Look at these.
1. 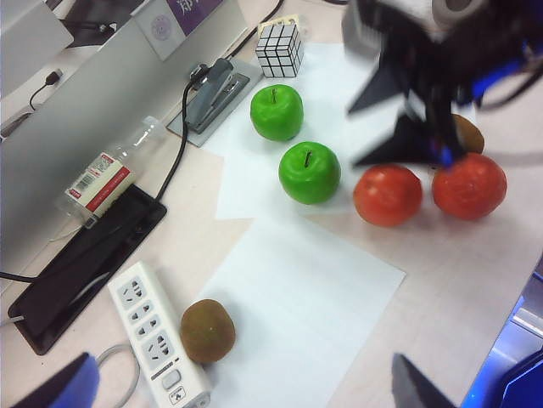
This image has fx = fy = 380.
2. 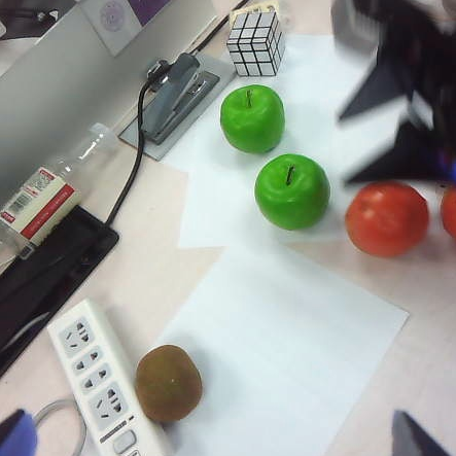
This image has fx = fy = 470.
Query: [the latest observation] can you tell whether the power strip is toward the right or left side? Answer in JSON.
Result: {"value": "left"}
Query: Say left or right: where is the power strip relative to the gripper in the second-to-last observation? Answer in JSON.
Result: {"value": "left"}
